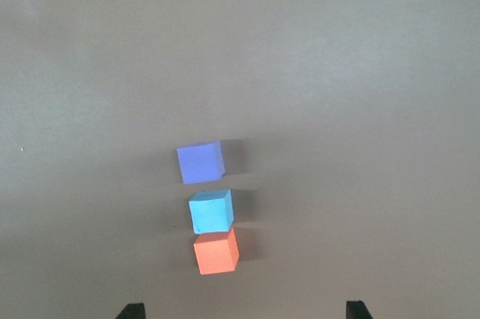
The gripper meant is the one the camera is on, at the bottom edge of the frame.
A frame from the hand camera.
lateral and vertical end effector move to the blue block located at <201, 160> - Left 10 centimeters, up 5 centimeters.
the orange block located at <217, 251> left or right of hand - Left.
sensor-to-blue block located at <201, 160> distance - 55 centimeters.
gripper advance to level with the orange block located at <217, 251> - 42 centimeters.
